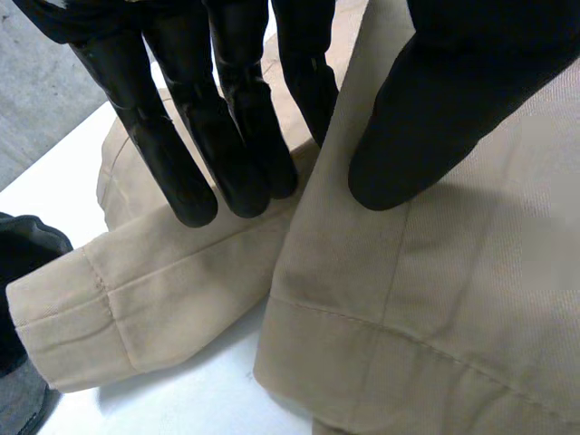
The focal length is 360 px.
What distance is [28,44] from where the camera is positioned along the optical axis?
54.7 cm

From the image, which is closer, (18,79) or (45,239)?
(45,239)

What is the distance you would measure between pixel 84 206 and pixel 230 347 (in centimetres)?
25.9

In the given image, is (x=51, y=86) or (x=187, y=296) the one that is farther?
(x=51, y=86)

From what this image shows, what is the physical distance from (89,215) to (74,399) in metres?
0.190

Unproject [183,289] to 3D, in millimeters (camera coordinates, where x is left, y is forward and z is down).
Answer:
(47, 157, 30)

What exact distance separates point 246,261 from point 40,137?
593 millimetres

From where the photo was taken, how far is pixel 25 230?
0.191 meters

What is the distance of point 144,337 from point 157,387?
3.2cm

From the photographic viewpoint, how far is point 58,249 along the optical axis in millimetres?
202

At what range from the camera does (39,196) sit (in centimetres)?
43.6

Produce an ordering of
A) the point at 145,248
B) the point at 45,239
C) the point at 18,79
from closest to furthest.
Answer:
1. the point at 145,248
2. the point at 45,239
3. the point at 18,79

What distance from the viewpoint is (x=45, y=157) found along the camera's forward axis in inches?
22.46

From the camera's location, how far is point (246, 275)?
0.530ft

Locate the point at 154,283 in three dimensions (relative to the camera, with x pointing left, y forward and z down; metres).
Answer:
(0.059, 0.153, 0.027)

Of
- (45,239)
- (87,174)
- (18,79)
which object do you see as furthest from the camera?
(18,79)

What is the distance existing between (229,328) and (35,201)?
0.384 m

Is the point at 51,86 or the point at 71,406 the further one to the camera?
the point at 51,86

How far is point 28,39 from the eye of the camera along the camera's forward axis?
21.48 inches

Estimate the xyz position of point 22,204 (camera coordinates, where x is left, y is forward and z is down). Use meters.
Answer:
(0.341, 0.448, -0.021)

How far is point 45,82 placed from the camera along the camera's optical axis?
0.571 metres

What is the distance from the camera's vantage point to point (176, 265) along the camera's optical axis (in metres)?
0.155

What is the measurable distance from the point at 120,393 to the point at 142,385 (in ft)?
0.041
